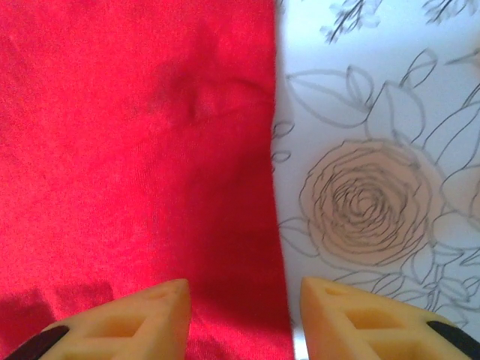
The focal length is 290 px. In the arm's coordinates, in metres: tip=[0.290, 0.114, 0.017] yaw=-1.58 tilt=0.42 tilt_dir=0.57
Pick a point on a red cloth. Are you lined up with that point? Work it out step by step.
Red cloth: at (137, 103)
Going straight down, the gripper lands at: (248, 285)
Offset right in the image ≈ -0.038 m
Offset up in the image ≈ 0.062 m
Image right, in the arm's axes = (cos(yaw), sin(yaw)) = (cos(-1.58), sin(-1.58)) = (-0.009, -1.000)
Image up, in the arm's axes = (-sin(yaw), cos(yaw)) = (1.000, -0.009)
Move = offset right × image right + offset up × image up = -0.038 × (-0.009, -1.000) + 0.062 × (1.000, -0.009) = (0.062, 0.037) m
Target = tip + move = (0.290, 0.114) + (0.062, 0.037) = (0.352, 0.151) m
Length of the move = √(0.062² + 0.037²) = 0.072 m
Lined up (within 0.02 m)? 0.072 ≥ 0.02, so no
